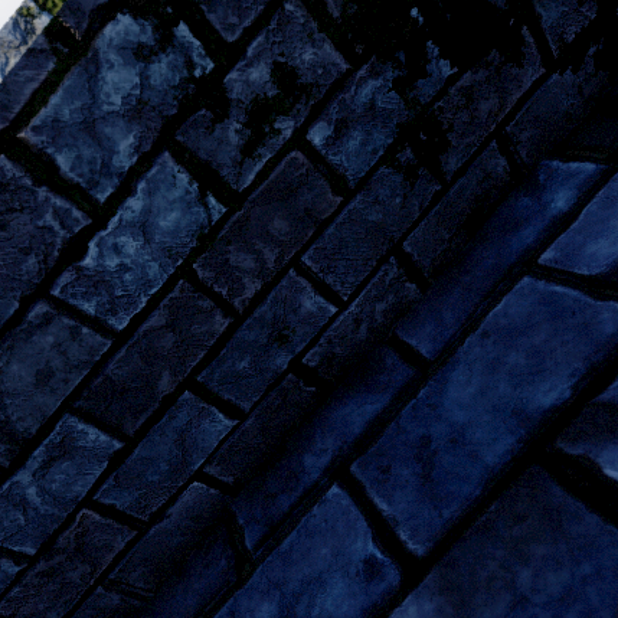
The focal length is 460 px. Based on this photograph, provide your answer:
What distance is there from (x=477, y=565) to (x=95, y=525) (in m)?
0.85

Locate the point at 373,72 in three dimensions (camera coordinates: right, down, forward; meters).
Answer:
(0.13, -0.49, 0.96)

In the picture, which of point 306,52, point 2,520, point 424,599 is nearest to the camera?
point 424,599

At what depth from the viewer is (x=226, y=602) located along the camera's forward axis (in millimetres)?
1051

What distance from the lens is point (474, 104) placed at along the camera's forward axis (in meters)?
1.09

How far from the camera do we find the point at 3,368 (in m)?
0.86

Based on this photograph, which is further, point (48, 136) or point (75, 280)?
point (75, 280)

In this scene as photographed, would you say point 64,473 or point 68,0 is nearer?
point 68,0

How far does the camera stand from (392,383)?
1126 mm

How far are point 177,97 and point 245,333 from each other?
51 centimetres

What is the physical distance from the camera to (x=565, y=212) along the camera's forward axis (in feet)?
3.67

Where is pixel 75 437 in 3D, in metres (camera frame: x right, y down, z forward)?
(-0.51, 0.28, 0.97)

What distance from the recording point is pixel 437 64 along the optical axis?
1.02 metres

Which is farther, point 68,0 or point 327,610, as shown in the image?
point 327,610

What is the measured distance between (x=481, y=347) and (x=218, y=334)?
58 centimetres

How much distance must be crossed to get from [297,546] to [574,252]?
2.87 feet

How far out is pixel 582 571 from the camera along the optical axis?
721 mm

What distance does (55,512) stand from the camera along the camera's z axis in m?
1.02

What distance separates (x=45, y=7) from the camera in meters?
0.71

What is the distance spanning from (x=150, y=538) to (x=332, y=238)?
0.89 m

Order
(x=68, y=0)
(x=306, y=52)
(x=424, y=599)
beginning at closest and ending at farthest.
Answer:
1. (x=68, y=0)
2. (x=424, y=599)
3. (x=306, y=52)

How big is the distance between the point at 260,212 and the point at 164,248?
212 mm

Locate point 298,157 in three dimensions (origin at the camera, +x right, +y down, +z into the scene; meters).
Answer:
(-0.02, -0.31, 0.96)
